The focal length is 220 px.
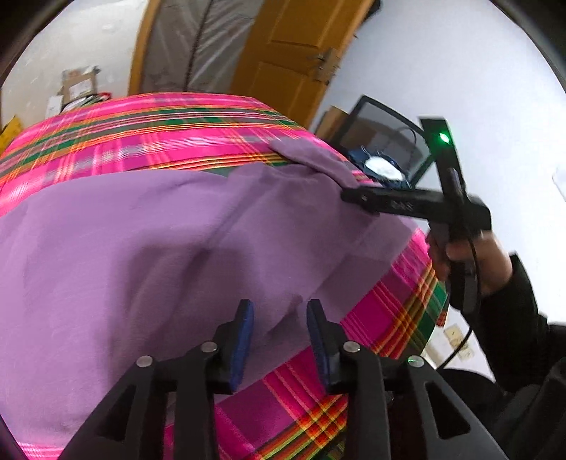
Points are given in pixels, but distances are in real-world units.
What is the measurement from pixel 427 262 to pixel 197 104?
58.0 cm

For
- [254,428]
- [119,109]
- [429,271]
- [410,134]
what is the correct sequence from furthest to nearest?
1. [410,134]
2. [119,109]
3. [429,271]
4. [254,428]

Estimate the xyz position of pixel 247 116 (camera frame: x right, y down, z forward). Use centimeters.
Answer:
(-7.6, -30.4, 42.9)

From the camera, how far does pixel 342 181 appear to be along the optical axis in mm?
291

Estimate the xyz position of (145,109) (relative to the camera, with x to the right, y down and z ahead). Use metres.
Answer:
(-0.292, -0.299, 0.326)

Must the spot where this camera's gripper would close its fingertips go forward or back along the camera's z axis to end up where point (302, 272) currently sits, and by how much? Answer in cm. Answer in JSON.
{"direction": "forward", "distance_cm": 4.7}

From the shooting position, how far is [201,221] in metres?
0.165

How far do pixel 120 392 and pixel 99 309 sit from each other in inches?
3.28

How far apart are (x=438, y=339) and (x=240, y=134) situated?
4.220 ft

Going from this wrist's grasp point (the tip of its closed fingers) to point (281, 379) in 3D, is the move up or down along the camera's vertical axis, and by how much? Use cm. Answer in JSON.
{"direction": "down", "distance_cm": 5.2}

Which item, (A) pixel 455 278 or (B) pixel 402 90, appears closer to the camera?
(A) pixel 455 278

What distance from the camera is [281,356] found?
5.22 inches

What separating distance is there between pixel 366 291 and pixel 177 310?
166 millimetres

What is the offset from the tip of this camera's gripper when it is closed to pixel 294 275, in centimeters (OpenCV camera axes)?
(1.1, -1.3, 4.2)

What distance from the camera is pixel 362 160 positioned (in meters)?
0.749

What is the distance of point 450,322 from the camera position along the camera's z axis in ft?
2.717

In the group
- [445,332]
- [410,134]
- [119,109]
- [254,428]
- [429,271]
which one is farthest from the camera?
[445,332]

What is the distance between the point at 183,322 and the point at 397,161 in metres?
0.941

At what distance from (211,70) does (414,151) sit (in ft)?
5.072

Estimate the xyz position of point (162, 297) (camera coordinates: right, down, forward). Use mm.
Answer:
(-76, 31, 122)

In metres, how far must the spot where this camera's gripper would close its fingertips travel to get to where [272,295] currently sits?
0.022

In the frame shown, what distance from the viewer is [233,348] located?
80mm

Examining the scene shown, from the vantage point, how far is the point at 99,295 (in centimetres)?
10.5

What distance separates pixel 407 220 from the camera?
34.3 cm

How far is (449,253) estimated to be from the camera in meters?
0.173

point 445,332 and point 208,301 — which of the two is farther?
point 445,332

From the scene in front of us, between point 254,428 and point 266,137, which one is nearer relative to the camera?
point 254,428
